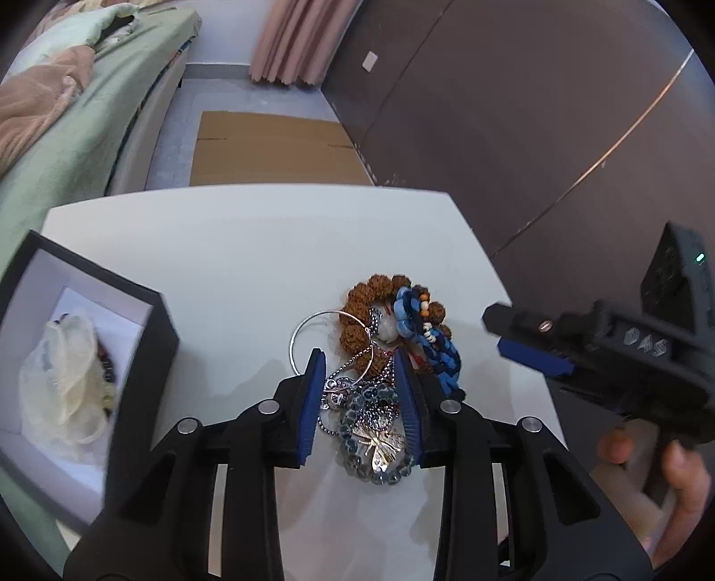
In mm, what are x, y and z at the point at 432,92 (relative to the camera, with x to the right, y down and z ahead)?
(250, -646, 723)

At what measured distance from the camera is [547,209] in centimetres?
51.1

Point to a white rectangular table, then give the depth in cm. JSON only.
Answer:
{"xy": [250, 250], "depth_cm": 18.6}

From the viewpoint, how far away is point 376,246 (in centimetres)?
23.8

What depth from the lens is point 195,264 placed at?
0.16m

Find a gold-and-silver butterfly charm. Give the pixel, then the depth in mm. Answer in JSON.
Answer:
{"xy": [380, 442], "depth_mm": 153}

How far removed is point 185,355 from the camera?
0.440ft

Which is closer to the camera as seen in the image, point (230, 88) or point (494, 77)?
point (494, 77)

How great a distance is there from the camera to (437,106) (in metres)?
0.72

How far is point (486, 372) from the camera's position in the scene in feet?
0.73

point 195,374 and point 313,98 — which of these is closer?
point 195,374

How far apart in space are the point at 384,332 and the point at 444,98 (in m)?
0.84

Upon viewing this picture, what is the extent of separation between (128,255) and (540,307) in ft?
2.41

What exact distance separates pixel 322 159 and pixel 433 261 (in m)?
0.92

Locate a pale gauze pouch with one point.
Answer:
(62, 380)

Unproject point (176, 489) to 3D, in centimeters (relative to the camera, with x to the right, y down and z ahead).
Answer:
(-3.9, 4.4, 3.7)

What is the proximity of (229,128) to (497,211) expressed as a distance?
1.02 meters

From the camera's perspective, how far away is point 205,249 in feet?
0.56

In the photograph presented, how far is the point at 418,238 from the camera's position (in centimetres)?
26.8
